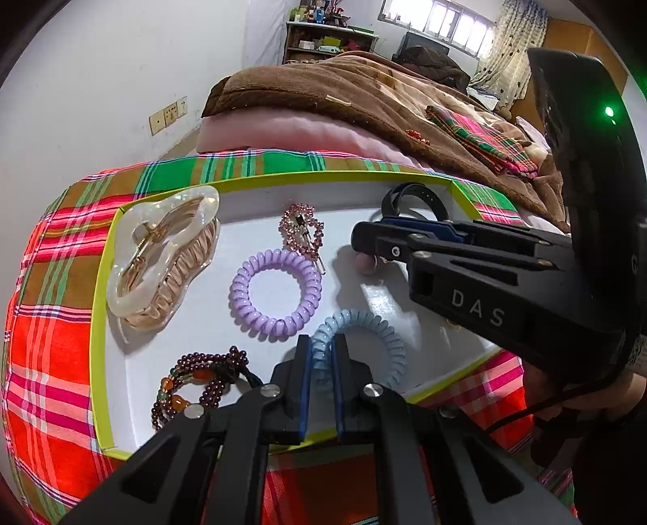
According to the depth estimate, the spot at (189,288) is 14 cm from the camera.
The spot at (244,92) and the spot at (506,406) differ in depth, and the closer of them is the spot at (506,406).
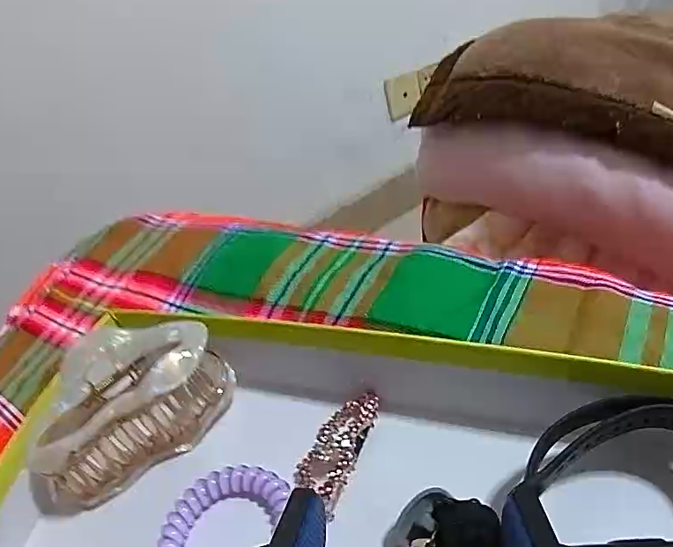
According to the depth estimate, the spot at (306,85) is 100 cm from the camera.
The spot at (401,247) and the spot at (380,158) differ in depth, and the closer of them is the spot at (401,247).
